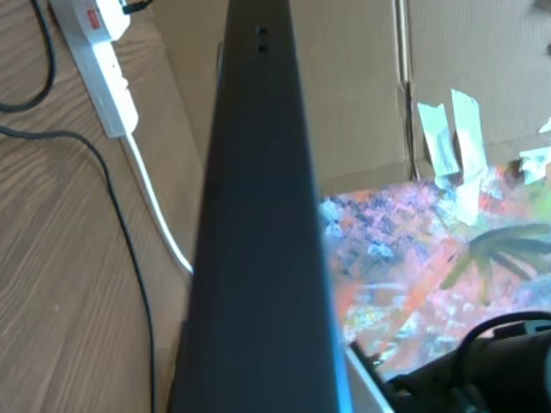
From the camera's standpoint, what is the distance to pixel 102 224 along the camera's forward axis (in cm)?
45.5

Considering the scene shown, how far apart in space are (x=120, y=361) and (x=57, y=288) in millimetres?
118

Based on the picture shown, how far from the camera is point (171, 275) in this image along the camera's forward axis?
0.632 meters

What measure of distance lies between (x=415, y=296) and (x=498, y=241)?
0.246 metres

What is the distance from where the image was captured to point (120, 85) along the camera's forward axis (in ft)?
1.674

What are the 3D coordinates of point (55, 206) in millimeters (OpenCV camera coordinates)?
(-184, 0, 380)

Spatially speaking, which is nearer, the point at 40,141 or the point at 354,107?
the point at 40,141

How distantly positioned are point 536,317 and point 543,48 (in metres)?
0.773

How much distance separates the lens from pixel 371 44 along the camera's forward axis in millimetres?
871

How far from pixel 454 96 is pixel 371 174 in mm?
228

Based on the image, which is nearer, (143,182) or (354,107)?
(143,182)

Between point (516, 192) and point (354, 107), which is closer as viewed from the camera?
point (354, 107)

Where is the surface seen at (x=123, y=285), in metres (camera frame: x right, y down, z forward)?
(-0.160, 0.083, 0.476)

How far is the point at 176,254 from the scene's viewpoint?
648mm

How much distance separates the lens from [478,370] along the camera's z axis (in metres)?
0.260

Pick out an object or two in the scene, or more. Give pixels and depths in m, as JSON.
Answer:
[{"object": "phone", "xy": [255, 227], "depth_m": 0.066}, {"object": "strip", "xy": [110, 90], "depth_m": 0.488}]

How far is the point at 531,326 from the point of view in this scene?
304 millimetres

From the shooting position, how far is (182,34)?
0.842 metres
